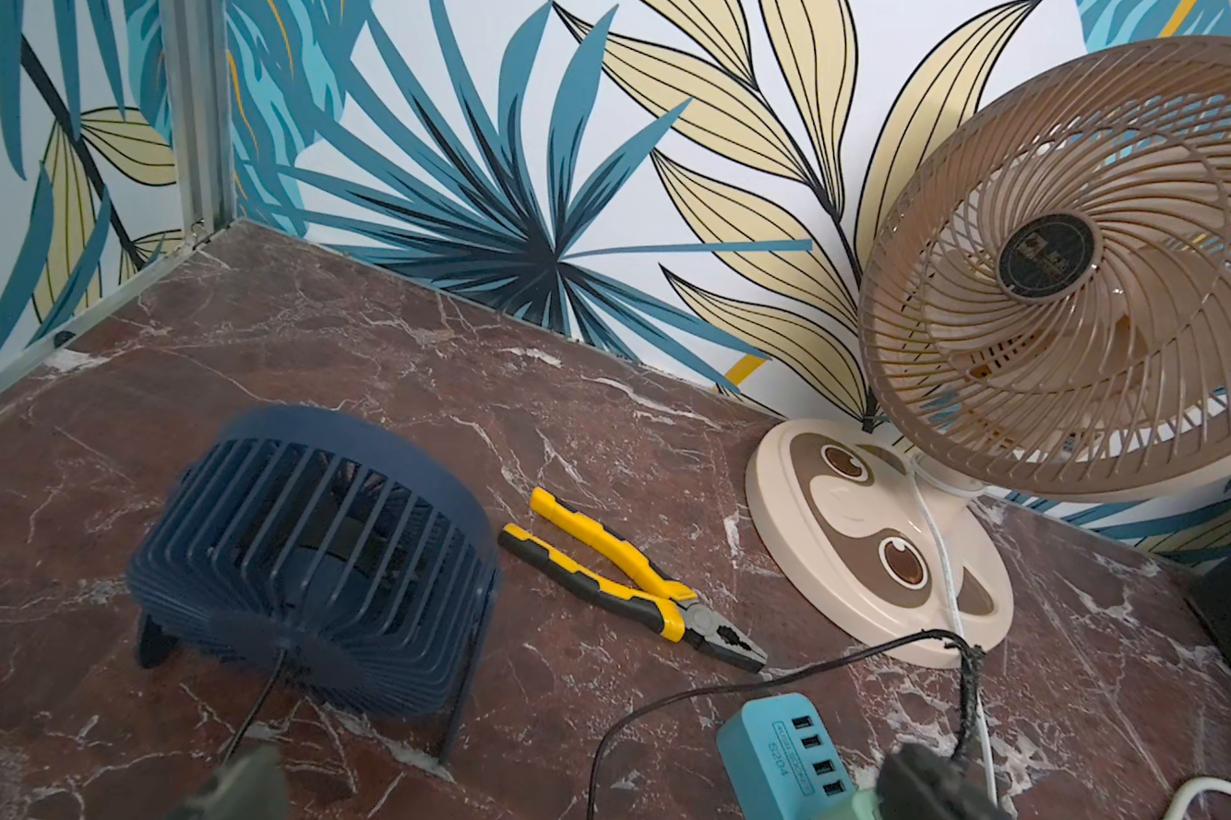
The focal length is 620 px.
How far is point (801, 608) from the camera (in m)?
0.434
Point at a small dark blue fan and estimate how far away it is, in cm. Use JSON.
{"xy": [318, 558], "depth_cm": 20.3}
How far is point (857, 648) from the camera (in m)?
0.425
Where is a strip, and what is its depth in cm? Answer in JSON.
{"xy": [780, 779], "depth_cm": 31.0}
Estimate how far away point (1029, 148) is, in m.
0.370
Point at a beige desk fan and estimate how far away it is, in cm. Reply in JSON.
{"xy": [1115, 272], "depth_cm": 32.5}
